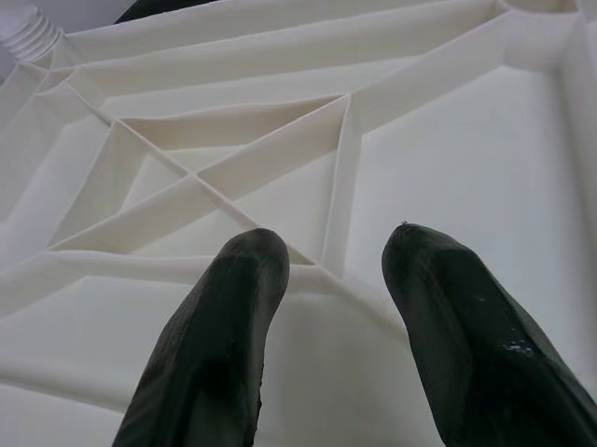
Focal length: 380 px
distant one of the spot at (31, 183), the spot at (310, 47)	The spot at (31, 183).
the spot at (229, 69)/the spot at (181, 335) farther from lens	The spot at (229, 69).
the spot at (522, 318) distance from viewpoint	60 millimeters.
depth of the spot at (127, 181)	206 millimeters.
